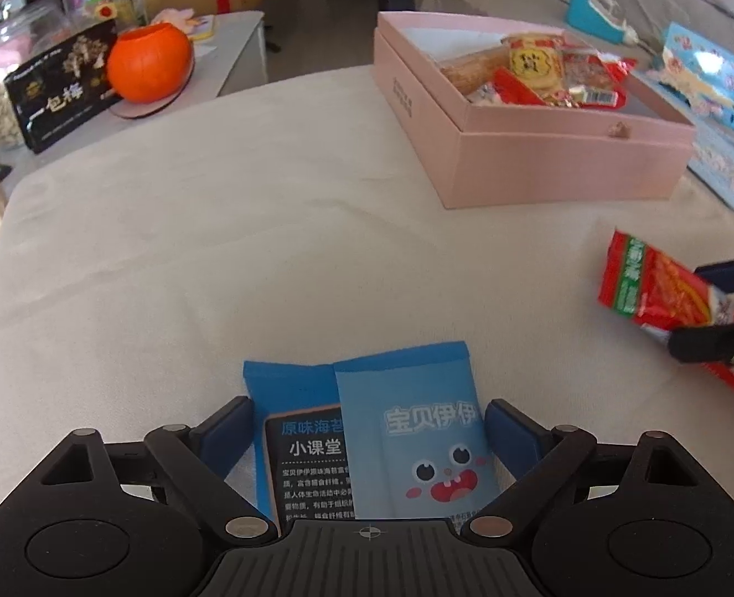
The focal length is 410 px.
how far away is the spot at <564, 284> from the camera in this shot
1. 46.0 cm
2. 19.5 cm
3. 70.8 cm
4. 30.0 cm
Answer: 2
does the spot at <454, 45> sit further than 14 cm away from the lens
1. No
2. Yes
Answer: 2
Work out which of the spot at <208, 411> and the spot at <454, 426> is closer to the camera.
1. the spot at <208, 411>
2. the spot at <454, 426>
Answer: 2
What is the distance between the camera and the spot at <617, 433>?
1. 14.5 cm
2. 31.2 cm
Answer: 1
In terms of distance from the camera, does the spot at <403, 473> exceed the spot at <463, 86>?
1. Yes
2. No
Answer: 2
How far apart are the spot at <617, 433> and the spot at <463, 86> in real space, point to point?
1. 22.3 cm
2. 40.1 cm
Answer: 1
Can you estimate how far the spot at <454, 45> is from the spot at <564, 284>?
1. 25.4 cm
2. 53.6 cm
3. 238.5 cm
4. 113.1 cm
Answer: 1
